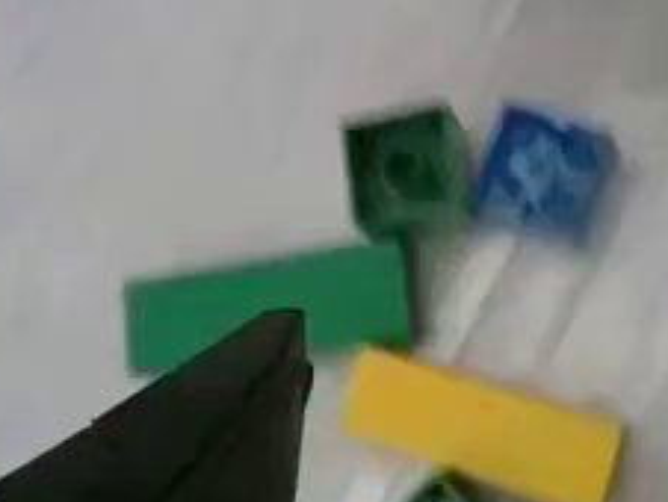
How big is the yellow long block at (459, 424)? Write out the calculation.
Actual size: about 7.6 cm
Endpoints: (345, 392), (615, 469)
Apparent size = sqrt((615 - 345)^2 + (469 - 392)^2) = 281 px
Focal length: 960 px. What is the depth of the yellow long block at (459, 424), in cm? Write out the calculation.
Depth = focal length * actual size / apparent size = 960 * 7.6 / 281 = 26.0 cm
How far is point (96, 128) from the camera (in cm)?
33.6
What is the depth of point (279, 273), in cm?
28.6
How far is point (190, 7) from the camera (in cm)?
33.5
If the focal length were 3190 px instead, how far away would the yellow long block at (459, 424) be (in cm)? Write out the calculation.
Depth = focal length * actual size / apparent size = 3190 * 7.6 / 281 = 86.3 cm
